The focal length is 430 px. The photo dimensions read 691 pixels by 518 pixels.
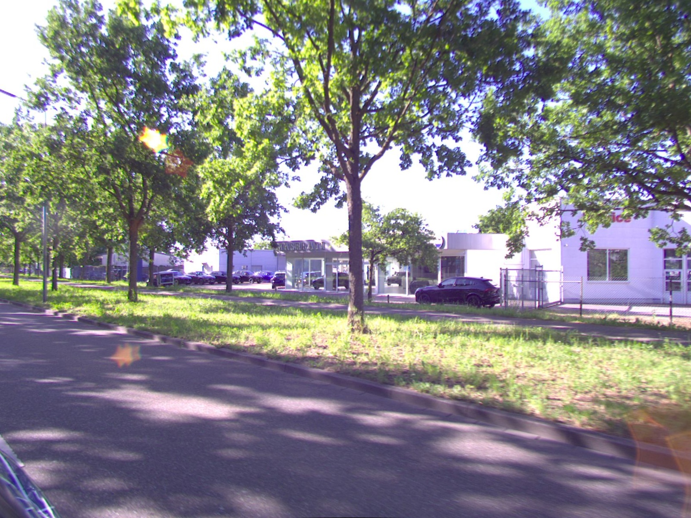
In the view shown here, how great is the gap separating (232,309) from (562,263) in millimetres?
20723

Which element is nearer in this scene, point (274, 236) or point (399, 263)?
point (399, 263)

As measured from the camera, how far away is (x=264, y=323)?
11265 mm

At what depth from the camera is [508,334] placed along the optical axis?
9.11 meters

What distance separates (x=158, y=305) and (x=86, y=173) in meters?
6.11

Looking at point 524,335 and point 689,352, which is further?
point 524,335

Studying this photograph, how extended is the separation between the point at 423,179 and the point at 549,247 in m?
18.6

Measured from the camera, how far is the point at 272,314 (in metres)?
13.3

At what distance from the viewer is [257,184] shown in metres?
10.7

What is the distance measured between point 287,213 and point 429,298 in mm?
10206

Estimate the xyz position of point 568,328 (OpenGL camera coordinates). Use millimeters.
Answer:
(5315, -1607, -10201)

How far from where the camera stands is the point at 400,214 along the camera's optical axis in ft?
59.9

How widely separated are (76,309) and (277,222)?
1285cm

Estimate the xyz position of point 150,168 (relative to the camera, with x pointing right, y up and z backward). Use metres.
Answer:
(-6.69, 3.03, -14.96)

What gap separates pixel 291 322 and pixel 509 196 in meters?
8.68

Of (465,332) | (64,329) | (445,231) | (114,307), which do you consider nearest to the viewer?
(465,332)

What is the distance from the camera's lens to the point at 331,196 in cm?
1193

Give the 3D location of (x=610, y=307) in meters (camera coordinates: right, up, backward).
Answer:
(15.60, -2.76, -25.12)

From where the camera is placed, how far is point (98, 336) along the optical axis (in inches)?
409

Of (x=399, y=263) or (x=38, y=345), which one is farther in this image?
(x=399, y=263)

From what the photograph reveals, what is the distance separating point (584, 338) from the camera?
8.42 metres

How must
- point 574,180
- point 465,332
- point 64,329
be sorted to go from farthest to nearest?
point 574,180, point 64,329, point 465,332

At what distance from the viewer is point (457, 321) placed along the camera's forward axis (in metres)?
10.7
